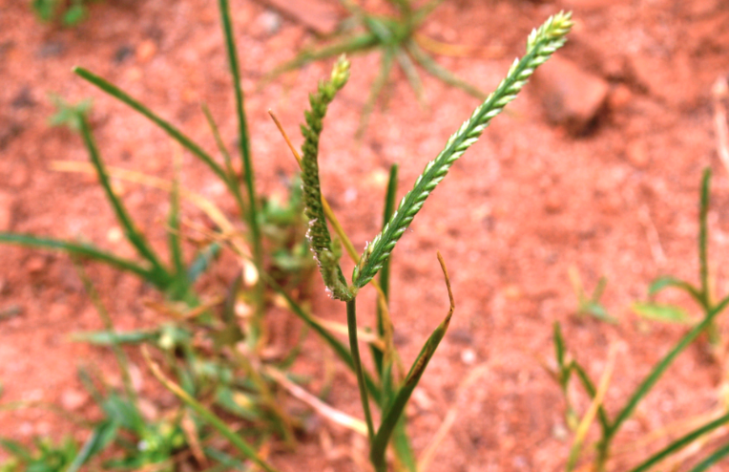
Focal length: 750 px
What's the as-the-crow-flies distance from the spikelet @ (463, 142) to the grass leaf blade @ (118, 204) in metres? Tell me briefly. Best guess: 0.134m.
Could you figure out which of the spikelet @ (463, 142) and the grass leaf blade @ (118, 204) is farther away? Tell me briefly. The grass leaf blade.
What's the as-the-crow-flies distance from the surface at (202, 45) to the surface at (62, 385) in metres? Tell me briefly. approx 0.154m
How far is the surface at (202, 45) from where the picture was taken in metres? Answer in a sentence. Its depth is about 0.315m.
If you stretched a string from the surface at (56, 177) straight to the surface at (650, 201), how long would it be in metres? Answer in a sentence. That's roughly 0.216m.
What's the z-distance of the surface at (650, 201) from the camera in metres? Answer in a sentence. I'd estimate 0.269m.
